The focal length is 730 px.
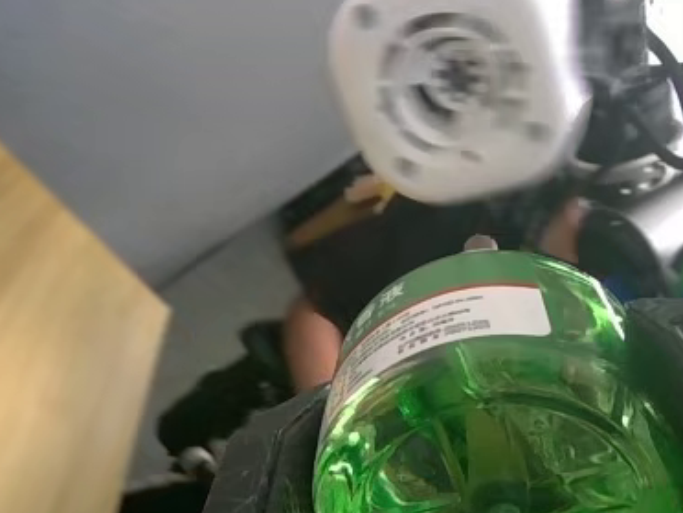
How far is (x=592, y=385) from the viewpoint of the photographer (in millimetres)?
74

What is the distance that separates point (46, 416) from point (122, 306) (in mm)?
142

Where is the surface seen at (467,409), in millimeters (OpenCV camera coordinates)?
(14, 17, 77)

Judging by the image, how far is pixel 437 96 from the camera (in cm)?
16.3

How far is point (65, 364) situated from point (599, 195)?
0.302 m

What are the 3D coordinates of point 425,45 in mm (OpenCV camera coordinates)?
(18, -45, 158)

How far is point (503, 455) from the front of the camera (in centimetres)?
7.9

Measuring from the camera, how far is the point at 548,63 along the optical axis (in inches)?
5.93

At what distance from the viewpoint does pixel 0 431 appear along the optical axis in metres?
0.346

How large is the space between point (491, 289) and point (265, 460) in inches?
1.31

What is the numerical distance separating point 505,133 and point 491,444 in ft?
0.320

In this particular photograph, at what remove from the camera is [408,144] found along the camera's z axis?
16.8 centimetres

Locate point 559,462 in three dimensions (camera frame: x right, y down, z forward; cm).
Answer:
(2.5, 2.3, 7.9)

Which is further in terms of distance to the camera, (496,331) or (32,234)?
(32,234)

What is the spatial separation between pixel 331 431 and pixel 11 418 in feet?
1.068

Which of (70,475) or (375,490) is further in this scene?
(70,475)

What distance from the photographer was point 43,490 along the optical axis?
0.353 metres

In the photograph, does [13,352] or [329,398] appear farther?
[13,352]

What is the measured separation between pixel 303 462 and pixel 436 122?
101 mm

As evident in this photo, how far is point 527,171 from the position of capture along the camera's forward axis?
165 millimetres

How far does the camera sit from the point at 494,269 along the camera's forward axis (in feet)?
0.304
